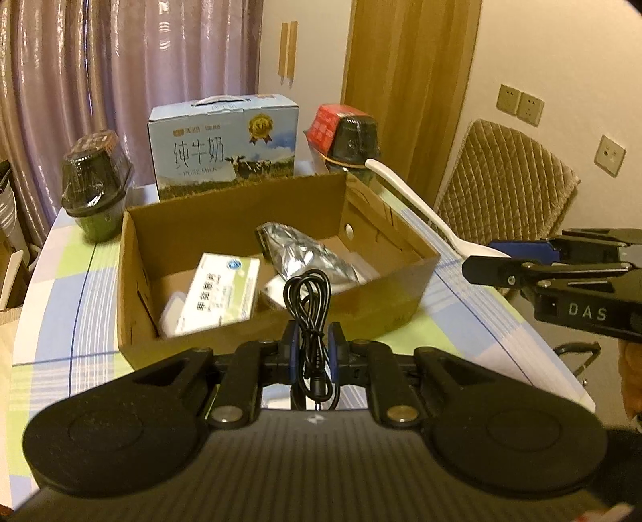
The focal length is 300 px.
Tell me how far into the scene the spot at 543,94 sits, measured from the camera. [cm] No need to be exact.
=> 58 centimetres.
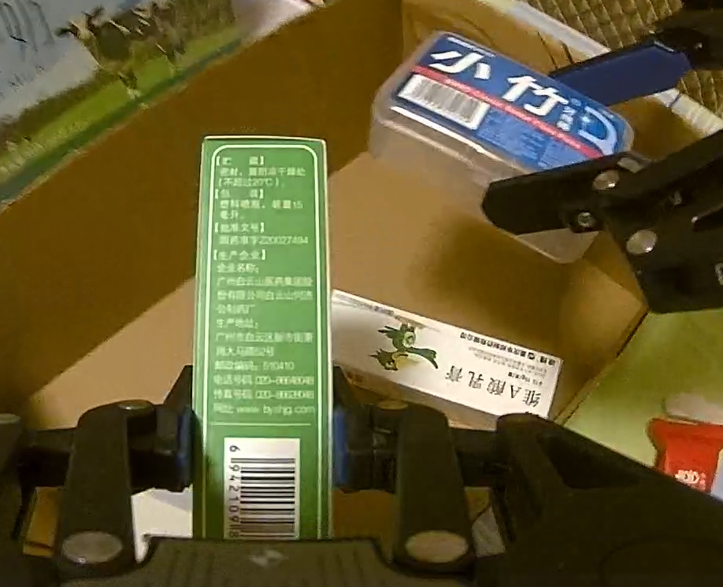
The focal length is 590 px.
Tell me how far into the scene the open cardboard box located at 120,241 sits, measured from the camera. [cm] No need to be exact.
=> 27 centimetres.
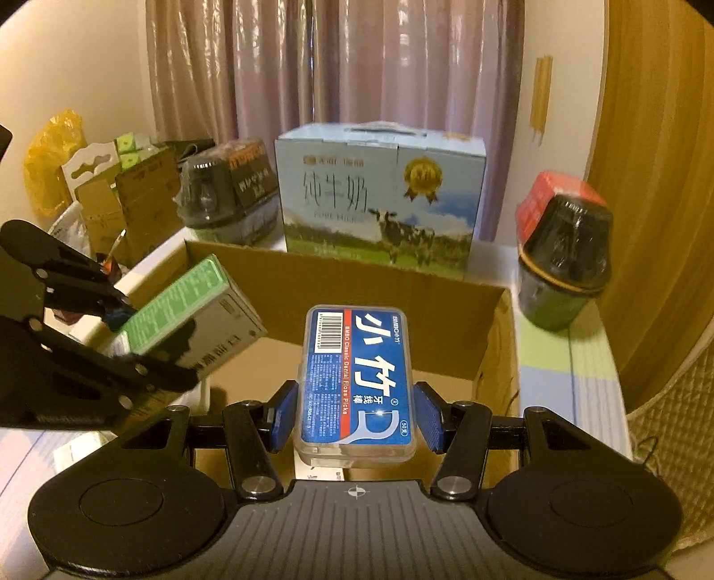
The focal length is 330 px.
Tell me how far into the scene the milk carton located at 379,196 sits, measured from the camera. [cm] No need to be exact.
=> 41 centimetres.
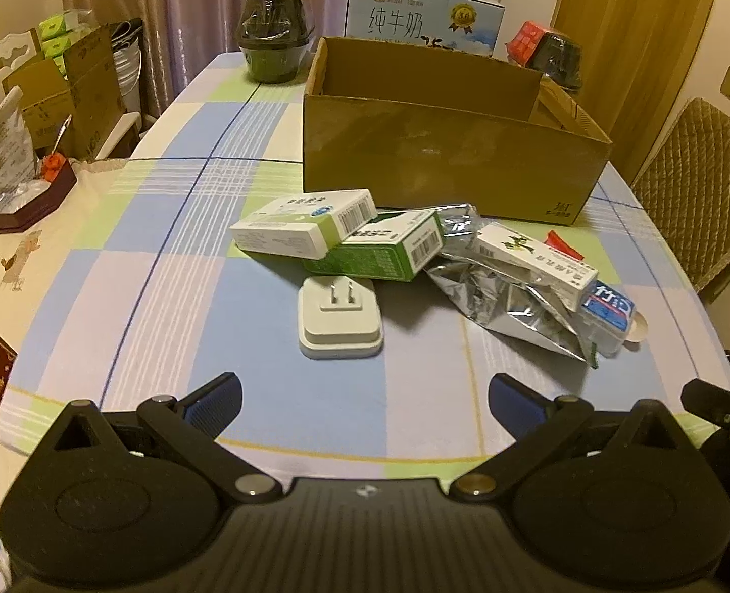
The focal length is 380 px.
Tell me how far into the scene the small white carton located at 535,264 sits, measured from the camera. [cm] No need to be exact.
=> 30 centimetres.
